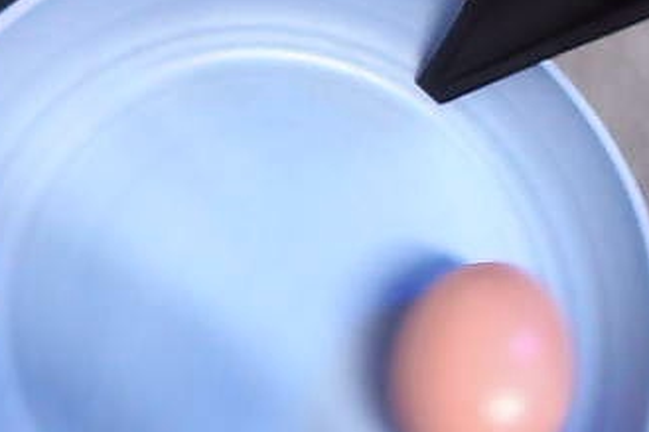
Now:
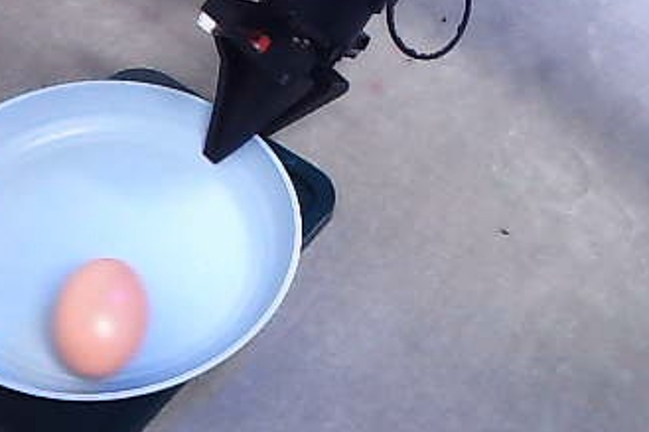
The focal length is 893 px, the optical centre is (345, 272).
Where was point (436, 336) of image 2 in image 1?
hidden
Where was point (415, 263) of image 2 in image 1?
hidden
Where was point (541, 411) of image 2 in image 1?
hidden
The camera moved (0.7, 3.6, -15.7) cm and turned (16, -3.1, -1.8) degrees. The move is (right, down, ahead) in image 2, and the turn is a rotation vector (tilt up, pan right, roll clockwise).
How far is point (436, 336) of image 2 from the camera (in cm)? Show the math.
Match in image 1: hidden, so can't triangulate
Depth by eye ≈ 49.3 cm
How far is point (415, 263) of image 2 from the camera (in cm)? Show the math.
Match in image 1: hidden, so can't triangulate
Depth by eye ≈ 52.0 cm
